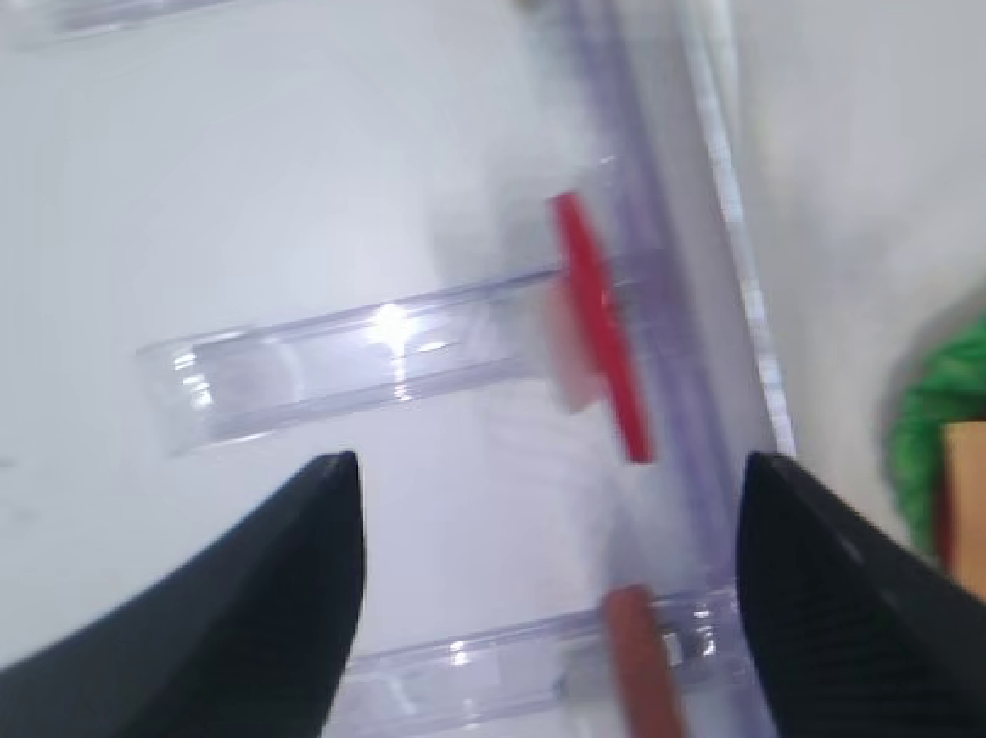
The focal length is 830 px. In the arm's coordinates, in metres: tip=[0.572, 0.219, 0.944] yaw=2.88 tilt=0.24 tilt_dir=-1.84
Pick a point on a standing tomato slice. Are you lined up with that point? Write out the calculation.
Standing tomato slice: at (598, 323)
Going straight down, the gripper lands at: (542, 309)
Offset right in the picture ≈ 0.015 m
Offset up in the picture ≈ 0.005 m
Picture right, in the arm's axes = (cos(yaw), sin(yaw)) = (cos(2.88), sin(2.88)) = (-0.966, 0.259)
Picture up, in the arm's axes = (-sin(yaw), cos(yaw)) = (-0.259, -0.966)
Move = offset right · picture right + offset up · picture up = 0.015 · (-0.966, 0.259) + 0.005 · (-0.259, -0.966) = (-0.016, -0.001) m
New position = tip + move = (0.572, 0.219) + (-0.016, -0.001) = (0.556, 0.218) m
Distance to move = √((-0.016)² + (-0.001)²) = 0.016 m
Lined up (within 0.02 m)? 0.016 < 0.02, so yes
